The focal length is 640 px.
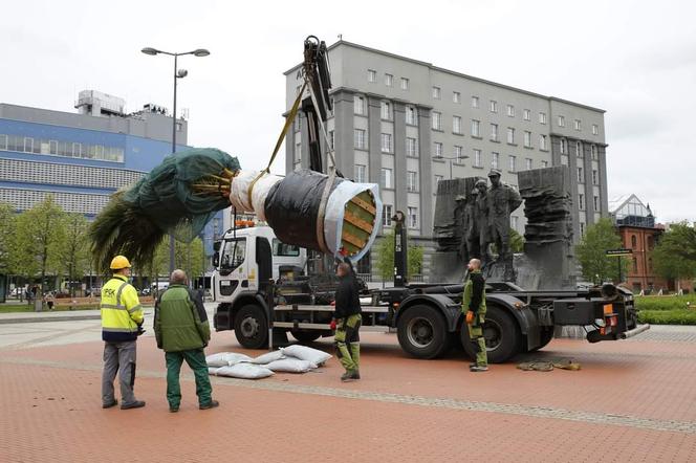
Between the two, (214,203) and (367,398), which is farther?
(214,203)

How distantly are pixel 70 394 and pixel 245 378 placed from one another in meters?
2.55

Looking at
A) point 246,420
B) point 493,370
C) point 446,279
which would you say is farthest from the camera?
point 446,279

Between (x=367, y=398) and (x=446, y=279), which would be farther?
(x=446, y=279)

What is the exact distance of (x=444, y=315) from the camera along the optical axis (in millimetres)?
11898

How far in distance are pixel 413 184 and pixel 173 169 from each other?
136 ft

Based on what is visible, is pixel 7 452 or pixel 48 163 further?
pixel 48 163

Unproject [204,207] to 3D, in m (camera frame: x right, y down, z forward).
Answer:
(-2.49, -0.41, 11.16)

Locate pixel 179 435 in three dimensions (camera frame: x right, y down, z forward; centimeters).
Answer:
(-172, 208, 654)

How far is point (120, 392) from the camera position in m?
9.12

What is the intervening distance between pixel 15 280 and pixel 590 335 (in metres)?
75.3

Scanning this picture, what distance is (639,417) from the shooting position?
712 cm

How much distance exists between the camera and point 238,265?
14945 mm

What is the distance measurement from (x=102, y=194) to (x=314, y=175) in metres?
73.5

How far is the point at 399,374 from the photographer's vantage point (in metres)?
10.6

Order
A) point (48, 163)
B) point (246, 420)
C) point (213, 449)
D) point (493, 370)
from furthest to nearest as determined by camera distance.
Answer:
point (48, 163) → point (493, 370) → point (246, 420) → point (213, 449)

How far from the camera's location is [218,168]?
11039 mm

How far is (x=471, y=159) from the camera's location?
55.7 m

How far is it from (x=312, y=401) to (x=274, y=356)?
126 inches

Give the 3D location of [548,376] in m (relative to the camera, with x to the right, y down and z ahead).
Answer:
(3.18, 2.30, 10.16)

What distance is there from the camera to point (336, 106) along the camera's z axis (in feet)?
153

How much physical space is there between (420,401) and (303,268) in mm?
7618

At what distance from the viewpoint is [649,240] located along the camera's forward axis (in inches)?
3147
